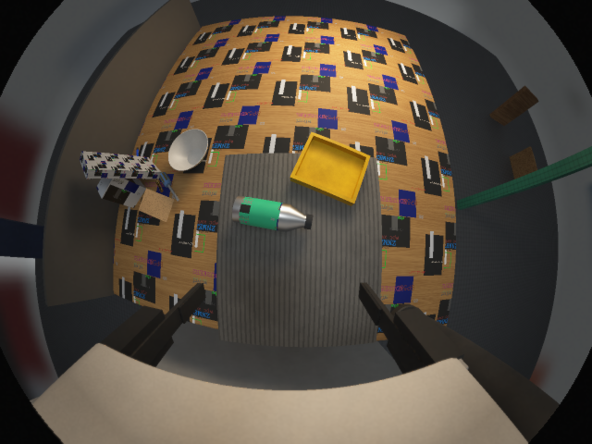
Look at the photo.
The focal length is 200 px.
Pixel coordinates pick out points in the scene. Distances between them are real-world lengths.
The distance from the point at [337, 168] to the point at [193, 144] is 0.37 m.
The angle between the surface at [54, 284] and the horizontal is 90 deg.
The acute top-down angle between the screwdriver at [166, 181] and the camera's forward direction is 39 deg.
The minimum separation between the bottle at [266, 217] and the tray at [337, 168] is 0.05 m.
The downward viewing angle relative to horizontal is 82 deg.
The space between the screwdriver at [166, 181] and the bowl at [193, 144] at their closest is 0.04 m.
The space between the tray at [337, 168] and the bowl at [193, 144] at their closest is 0.20 m.
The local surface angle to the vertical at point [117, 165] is 20 deg.
